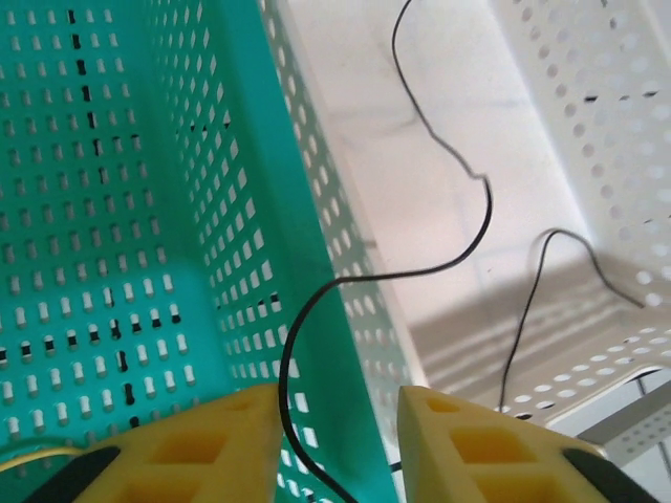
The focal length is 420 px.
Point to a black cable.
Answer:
(466, 254)

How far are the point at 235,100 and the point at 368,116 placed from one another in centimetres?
13.6

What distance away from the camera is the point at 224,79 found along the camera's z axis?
13.7 cm

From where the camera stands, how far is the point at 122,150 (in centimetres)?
20.9

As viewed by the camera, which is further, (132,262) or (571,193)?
(571,193)

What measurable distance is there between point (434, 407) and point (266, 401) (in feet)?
0.11

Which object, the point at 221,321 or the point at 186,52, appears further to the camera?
the point at 221,321

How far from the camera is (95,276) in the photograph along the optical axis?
0.637 ft

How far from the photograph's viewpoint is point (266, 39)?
132 mm

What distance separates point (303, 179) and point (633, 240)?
9.60 inches

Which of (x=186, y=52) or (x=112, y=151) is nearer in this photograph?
(x=186, y=52)

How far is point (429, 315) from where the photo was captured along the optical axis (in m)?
0.24

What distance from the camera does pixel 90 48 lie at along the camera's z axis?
21.5 centimetres

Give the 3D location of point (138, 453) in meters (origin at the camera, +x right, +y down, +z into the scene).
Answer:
(-0.030, 0.031, 0.063)

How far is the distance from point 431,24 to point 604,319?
0.23m

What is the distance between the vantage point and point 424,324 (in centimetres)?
23.6

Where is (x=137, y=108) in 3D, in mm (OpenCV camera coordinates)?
(-102, -76, 214)

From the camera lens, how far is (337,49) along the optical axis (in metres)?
0.25
